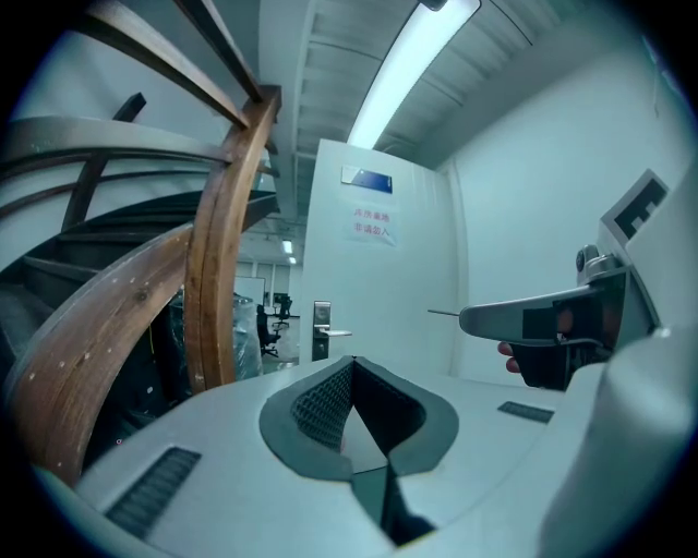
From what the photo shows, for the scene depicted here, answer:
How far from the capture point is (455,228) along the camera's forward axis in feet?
2.931

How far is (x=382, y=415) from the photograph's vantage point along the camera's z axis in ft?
0.243

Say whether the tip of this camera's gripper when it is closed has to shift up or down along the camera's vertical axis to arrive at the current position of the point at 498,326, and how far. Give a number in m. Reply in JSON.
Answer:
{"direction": "up", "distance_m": 0.020}

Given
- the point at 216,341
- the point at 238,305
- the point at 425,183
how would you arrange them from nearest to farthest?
the point at 216,341 → the point at 425,183 → the point at 238,305

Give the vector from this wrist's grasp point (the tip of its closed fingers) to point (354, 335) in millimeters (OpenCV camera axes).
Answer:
(10, 196, 597)

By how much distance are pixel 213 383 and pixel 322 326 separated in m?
0.486

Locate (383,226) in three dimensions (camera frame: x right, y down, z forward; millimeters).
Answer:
(157, -257, 772)

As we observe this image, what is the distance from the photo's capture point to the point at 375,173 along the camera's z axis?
30.78 inches

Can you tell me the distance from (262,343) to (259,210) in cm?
253.9

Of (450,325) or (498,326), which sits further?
(450,325)

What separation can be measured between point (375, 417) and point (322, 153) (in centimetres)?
98.2

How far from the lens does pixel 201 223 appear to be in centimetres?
46.5

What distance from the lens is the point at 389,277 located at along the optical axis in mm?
765

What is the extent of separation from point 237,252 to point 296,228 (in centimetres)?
265.6

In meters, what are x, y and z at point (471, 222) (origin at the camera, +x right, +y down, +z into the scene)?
(0.686, -0.319, 0.789)

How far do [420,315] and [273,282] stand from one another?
12.646 feet

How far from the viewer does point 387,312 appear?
29.60 inches

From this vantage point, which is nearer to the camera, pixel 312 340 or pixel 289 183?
pixel 312 340

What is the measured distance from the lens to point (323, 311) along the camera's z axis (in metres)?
0.674

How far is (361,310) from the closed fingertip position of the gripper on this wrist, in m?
0.619

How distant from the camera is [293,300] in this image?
3.899 m

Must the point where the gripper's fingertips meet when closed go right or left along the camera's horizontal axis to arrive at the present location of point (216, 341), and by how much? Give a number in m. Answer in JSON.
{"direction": "left", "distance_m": 0.479}

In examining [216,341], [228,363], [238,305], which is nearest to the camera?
[216,341]

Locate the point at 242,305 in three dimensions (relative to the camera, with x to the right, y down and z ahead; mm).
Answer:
(-764, 190, 1037)

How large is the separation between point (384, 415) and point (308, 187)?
2446 millimetres

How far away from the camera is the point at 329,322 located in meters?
0.678

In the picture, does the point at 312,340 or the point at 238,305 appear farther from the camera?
the point at 238,305
